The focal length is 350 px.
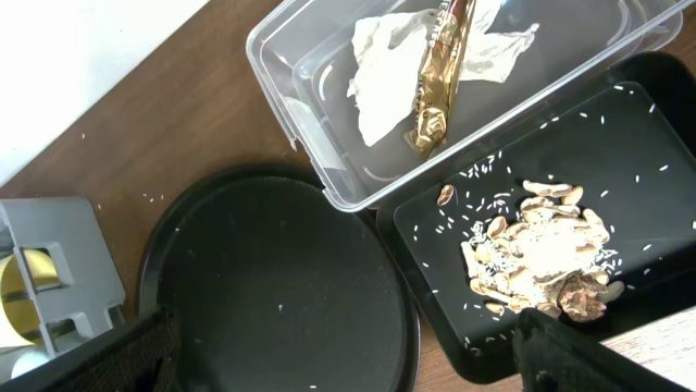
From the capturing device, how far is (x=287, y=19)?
31.2cm

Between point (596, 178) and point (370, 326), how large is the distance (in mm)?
258

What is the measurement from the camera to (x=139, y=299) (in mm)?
461

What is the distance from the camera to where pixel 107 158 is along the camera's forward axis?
0.500 meters

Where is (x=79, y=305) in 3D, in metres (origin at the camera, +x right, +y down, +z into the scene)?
(-0.325, 0.135, 0.429)

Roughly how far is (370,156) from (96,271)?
39.5 centimetres

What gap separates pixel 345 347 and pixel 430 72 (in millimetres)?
295

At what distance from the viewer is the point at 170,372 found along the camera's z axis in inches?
3.60

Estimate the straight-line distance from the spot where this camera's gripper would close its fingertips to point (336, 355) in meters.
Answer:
0.321

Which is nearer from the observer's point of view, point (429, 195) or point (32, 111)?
point (429, 195)

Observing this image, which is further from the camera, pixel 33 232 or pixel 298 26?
pixel 33 232

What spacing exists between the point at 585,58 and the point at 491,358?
0.947 ft

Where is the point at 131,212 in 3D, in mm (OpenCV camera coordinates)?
(-295, 25, 484)

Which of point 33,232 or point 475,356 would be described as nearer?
point 475,356

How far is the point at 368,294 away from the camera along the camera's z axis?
374 millimetres

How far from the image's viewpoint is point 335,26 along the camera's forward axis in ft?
1.193

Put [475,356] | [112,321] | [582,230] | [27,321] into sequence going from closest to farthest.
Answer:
[582,230] → [475,356] → [27,321] → [112,321]

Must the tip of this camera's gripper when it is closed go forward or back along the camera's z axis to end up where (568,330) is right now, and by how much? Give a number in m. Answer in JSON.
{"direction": "back", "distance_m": 0.018}

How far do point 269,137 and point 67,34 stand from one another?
0.823ft

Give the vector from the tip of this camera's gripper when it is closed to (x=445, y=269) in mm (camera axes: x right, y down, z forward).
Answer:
(100, 40, 257)

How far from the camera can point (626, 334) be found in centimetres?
30.4

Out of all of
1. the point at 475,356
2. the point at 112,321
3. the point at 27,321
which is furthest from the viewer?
the point at 112,321

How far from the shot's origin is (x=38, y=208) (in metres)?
0.446

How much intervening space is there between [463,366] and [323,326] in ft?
0.488

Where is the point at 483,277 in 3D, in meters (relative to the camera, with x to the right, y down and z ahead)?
(0.133, 0.079, 0.338)

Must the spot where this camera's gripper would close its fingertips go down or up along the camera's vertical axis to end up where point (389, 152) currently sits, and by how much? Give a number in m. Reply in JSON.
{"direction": "up", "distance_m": 0.078}

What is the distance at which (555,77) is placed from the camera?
0.321 metres
